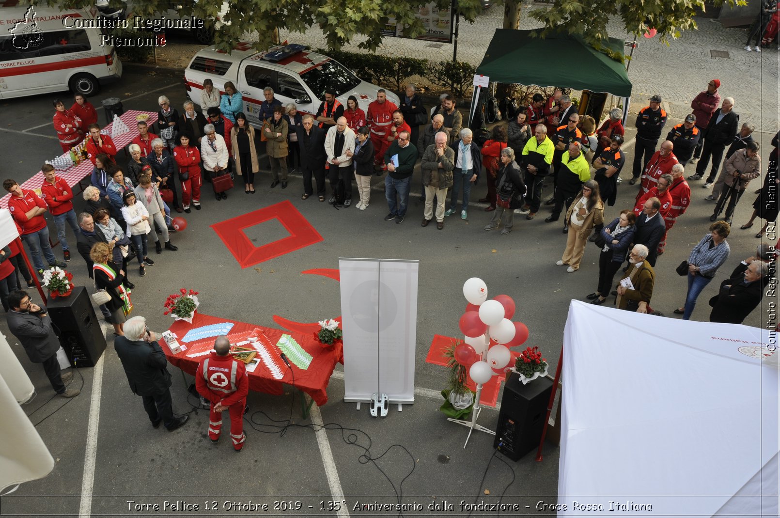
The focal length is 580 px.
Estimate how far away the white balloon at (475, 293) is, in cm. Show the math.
Edges: (476, 277), (476, 305)
Real size ≈ 29.2 cm
Size in the image = 305 − 277 = 28 px
Distance from the camera = focal length × real size ÷ size in the image = 580 × 29.2 ÷ 28 = 604.9 cm
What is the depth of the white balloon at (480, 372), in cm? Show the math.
Edges: (480, 360), (480, 384)
Real size ≈ 24.9 cm
Size in the image = 384 − 360 = 24 px
Distance from the camera = focal length × real size ÷ size in the image = 580 × 24.9 ÷ 24 = 601.8 cm
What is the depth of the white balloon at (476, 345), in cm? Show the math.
Edges: (464, 341), (489, 342)
Real size ≈ 26.7 cm
Size in the image = √((489 − 464)² + (342 − 341)²) = 25 px
Distance from the camera = focal length × real size ÷ size in the image = 580 × 26.7 ÷ 25 = 619.4 cm
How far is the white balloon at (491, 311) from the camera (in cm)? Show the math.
Edges: (478, 312), (504, 312)
Real size ≈ 26.2 cm
Size in the image = 504 − 478 = 26 px
Distance from the camera = focal length × real size ÷ size in the image = 580 × 26.2 ÷ 26 = 584.5 cm
